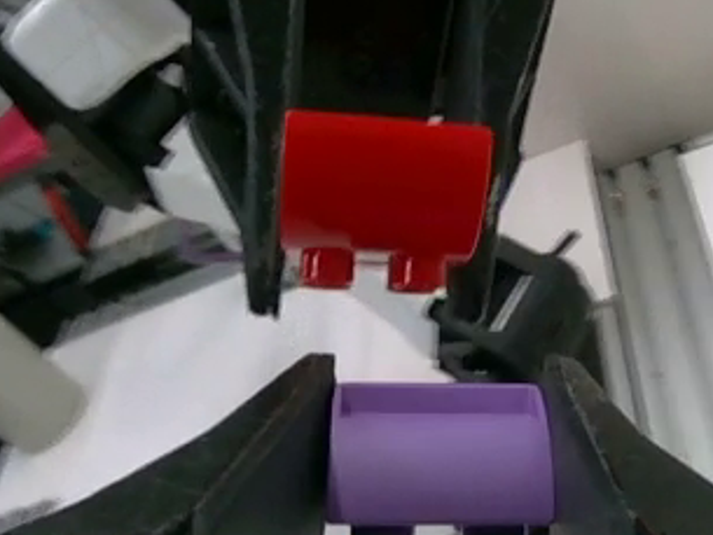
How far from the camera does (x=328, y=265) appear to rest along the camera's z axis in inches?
6.13

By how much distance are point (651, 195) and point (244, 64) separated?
0.58 metres

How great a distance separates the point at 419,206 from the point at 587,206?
59.5 centimetres

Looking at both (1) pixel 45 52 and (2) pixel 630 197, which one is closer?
(1) pixel 45 52

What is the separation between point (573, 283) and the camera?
0.49 meters

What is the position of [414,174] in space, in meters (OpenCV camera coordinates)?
(0.009, -0.014, 0.141)

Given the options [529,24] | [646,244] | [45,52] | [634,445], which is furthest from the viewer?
[646,244]

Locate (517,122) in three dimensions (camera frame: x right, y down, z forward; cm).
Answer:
(3.4, -3.0, 18.7)

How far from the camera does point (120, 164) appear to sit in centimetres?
54.9

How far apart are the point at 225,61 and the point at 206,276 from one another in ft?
2.42

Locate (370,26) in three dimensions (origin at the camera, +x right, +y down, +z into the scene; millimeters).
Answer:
(4, -59, 225)

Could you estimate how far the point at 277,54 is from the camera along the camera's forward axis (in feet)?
0.59

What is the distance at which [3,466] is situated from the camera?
893 millimetres

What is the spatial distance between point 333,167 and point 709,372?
1.574 feet

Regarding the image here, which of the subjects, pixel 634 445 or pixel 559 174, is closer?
pixel 634 445

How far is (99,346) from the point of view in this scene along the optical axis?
0.96 meters

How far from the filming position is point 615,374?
0.59 metres

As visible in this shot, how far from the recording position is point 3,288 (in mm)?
2727

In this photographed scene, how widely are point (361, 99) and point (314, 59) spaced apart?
0.02 meters

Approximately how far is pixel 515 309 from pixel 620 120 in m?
0.34

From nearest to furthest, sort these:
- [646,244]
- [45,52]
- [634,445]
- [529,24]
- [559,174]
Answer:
1. [634,445]
2. [529,24]
3. [45,52]
4. [646,244]
5. [559,174]

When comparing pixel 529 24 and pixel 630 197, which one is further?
pixel 630 197

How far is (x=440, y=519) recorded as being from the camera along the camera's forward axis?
0.13 m
